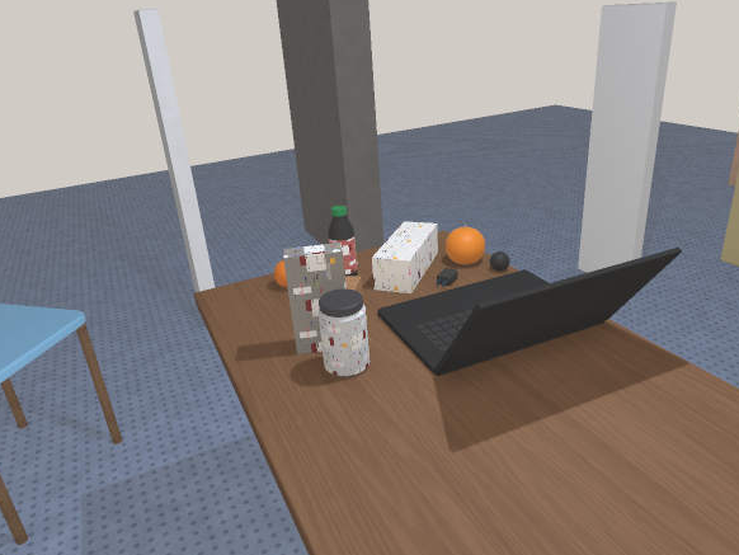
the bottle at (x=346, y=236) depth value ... 1.133 m
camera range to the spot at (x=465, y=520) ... 0.616 m
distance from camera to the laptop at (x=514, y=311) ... 0.735 m
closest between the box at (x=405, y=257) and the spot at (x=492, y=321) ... The spot at (x=492, y=321)
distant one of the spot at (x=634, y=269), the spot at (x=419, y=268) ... The spot at (x=419, y=268)
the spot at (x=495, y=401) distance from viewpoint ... 0.790 m
